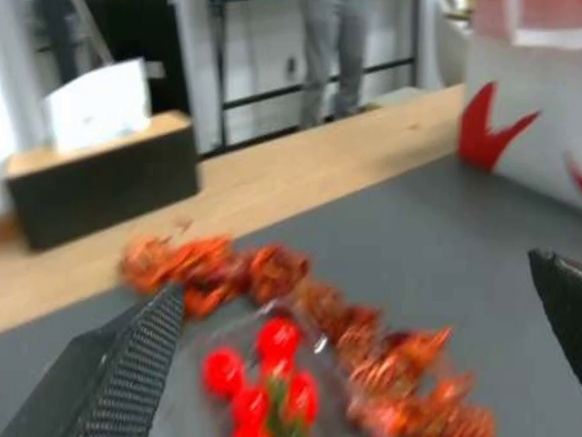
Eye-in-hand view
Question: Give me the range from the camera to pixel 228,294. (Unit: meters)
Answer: Approximately 0.416 m.

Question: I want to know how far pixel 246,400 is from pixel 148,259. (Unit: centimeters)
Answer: Around 20.6 cm.

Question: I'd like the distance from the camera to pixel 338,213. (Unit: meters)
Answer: 0.536 m.

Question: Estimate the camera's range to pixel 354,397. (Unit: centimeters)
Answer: The camera is 27.7 cm from pixel 354,397.

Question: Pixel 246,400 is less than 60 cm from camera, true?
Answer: Yes.

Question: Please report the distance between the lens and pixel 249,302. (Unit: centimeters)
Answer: Roughly 40.8 cm from the viewpoint.

